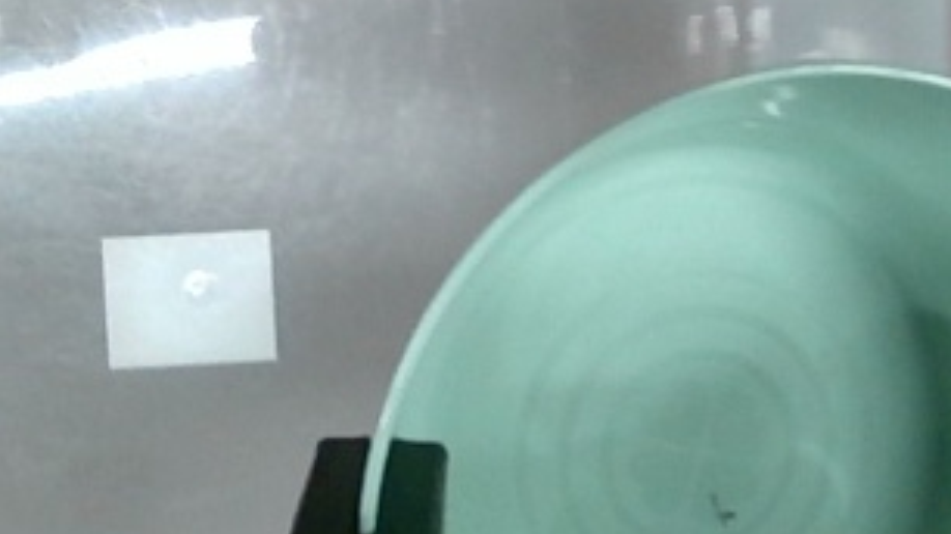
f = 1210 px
deeper of the white label and the bowl ... the white label
gripper opening for the white label ... 1.8in
